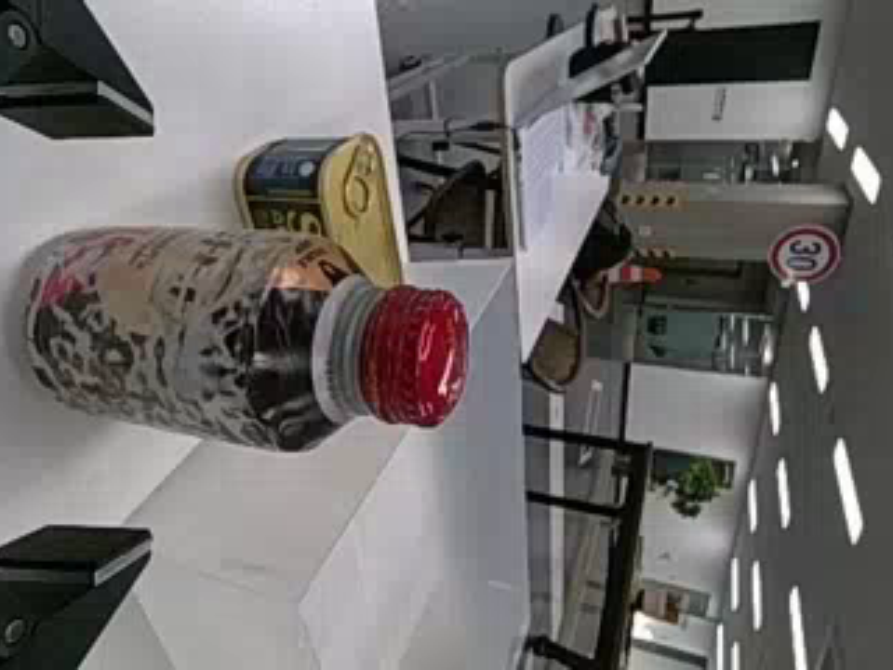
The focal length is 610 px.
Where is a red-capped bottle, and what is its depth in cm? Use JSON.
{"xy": [216, 336], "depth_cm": 15.4}
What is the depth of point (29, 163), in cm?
18.2
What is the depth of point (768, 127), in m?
8.23
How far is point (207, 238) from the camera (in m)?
0.17
